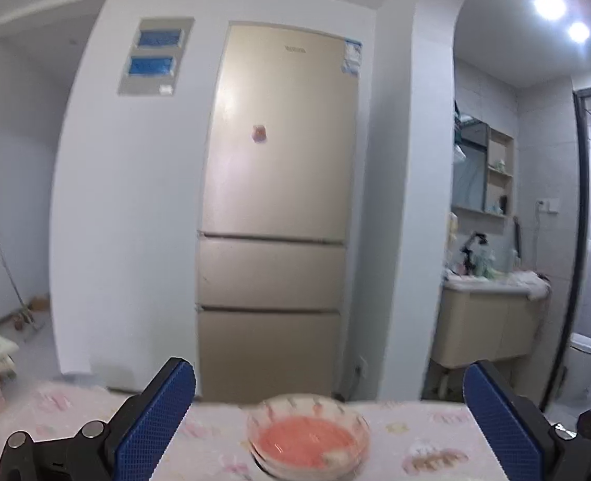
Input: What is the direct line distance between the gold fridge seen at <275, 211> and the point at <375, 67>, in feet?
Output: 3.8
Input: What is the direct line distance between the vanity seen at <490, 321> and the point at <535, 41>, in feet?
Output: 5.6
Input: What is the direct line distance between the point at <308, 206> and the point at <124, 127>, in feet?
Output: 3.6
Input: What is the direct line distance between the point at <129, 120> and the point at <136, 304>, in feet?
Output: 3.1
